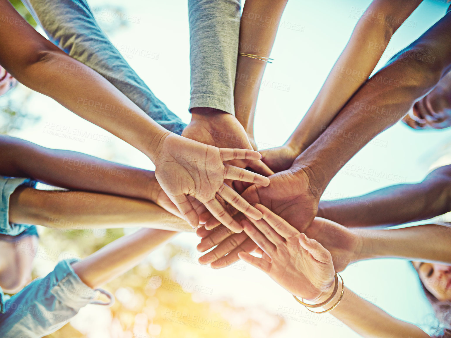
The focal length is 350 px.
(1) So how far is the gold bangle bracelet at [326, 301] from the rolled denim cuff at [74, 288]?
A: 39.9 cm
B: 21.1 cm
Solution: A
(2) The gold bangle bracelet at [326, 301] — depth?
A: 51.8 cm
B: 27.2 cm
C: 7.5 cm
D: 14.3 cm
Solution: A
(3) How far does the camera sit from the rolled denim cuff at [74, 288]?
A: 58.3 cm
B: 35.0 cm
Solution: A
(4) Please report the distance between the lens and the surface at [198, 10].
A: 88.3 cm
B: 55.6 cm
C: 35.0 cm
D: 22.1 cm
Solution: B
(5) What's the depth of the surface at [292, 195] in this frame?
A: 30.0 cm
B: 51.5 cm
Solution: B
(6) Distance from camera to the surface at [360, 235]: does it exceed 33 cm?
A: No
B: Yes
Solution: B
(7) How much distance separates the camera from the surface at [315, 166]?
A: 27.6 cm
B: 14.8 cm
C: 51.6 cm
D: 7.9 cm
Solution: C
